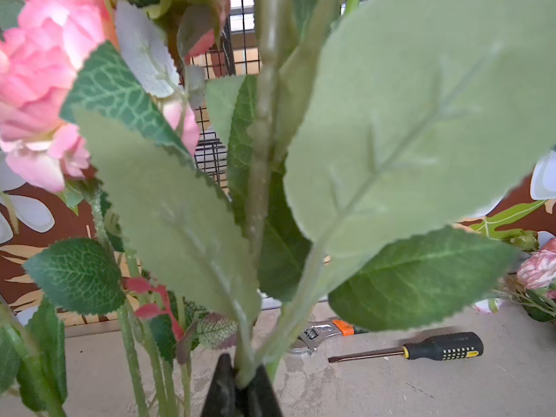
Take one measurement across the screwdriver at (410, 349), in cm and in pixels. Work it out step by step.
True span: about 19.1 cm
Edge pixels: (328, 358), (482, 343)
Span in pixels = sqrt((482 - 328)^2 + (358 - 343)^2) = 155 px
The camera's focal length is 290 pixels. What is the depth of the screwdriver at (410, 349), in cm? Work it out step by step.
Depth = focal length * true span / span in pixels = 290 * 19.1 / 155 = 35.7 cm
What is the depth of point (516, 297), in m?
0.423
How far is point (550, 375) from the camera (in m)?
0.355
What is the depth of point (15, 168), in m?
0.101
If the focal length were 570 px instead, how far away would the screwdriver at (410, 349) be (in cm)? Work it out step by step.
Depth = focal length * true span / span in pixels = 570 * 19.1 / 155 = 70.2 cm
